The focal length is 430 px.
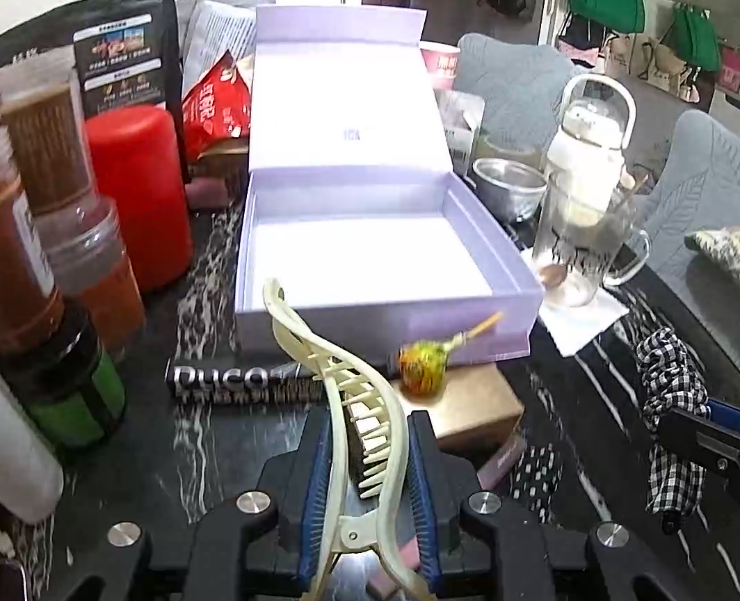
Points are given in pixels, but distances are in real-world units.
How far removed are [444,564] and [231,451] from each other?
0.208 meters

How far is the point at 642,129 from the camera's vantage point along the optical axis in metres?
1.883

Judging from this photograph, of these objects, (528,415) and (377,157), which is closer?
(528,415)

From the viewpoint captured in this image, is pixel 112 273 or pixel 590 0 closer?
pixel 112 273

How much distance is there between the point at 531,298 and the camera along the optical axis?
29.6cm

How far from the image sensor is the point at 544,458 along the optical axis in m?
0.227

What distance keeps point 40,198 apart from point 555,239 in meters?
0.390

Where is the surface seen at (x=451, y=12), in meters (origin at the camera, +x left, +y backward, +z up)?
(-0.628, -2.676, 2.191)

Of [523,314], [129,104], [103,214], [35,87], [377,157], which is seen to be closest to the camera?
[35,87]

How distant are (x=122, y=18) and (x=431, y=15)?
11.374 feet

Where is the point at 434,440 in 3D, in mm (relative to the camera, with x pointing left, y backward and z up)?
(-16, -102, -35)

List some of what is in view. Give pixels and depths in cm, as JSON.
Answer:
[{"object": "black Puco box", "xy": [240, 382], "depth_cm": 25.9}, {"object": "checked scrunchie", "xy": [668, 389], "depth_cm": 15.8}, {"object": "dotted scrunchie", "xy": [532, 466], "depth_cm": 22.1}, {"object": "red canister", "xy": [136, 193], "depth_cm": 29.2}]

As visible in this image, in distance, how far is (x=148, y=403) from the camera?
26.1 cm

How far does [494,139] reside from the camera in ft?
2.014

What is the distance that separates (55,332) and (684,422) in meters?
0.319

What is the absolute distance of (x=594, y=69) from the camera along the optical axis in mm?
1623

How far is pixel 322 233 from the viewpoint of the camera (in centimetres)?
43.3

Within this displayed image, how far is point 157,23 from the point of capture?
0.330m
